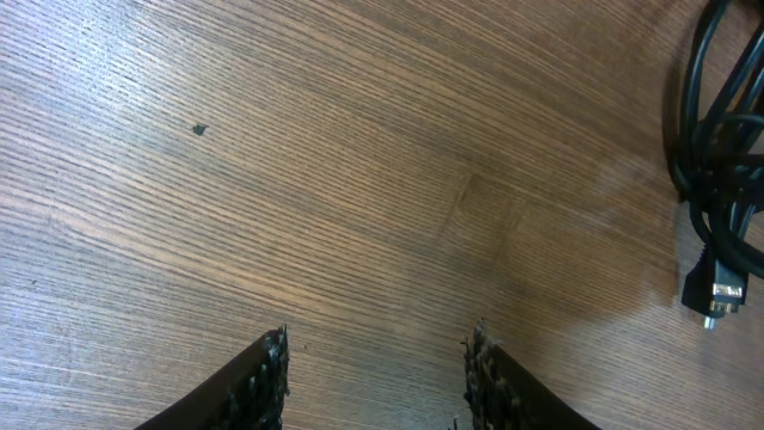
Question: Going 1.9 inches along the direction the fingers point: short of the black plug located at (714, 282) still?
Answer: yes

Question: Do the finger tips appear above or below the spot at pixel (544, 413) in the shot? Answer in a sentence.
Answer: In the shot, the finger tips are above the spot at pixel (544, 413).

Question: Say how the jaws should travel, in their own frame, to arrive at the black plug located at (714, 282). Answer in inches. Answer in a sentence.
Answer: The gripper should go 7.8 inches right, 2.5 inches down and 4.6 inches forward.

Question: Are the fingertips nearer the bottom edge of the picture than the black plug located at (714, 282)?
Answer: Yes.

